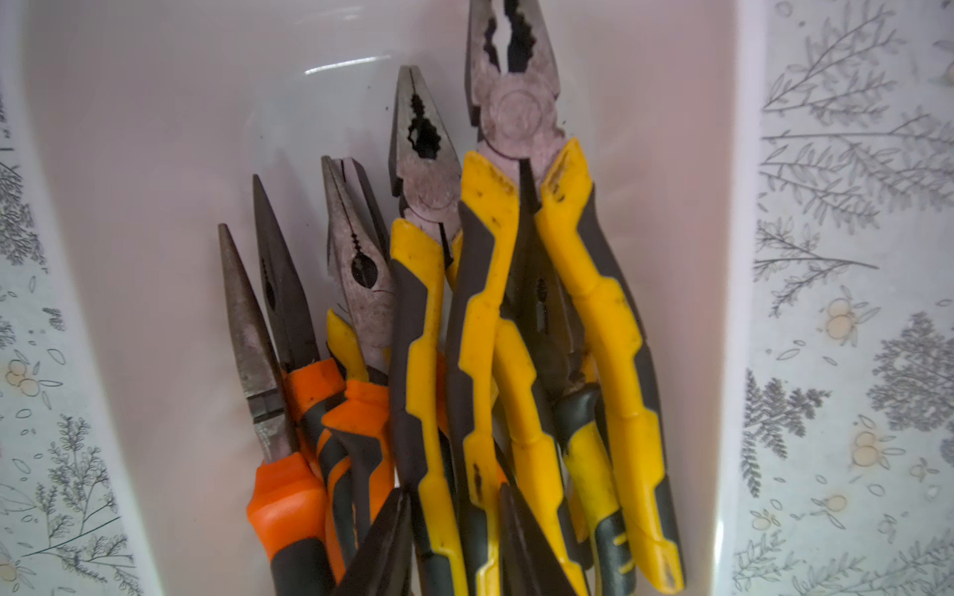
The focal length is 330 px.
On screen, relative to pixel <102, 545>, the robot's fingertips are higher.
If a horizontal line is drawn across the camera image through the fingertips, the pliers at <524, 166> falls above it.
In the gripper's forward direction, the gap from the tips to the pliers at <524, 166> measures 3.2 cm.
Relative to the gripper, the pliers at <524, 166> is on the right.
